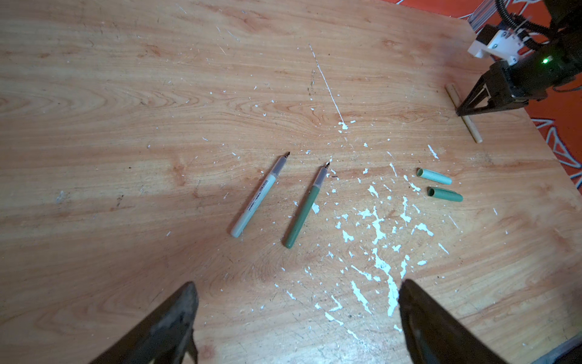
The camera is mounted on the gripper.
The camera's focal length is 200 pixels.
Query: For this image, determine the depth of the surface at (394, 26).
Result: 49.5 centimeters
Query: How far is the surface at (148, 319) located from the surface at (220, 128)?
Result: 23.5 centimeters
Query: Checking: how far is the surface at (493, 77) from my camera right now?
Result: 34.9 centimeters
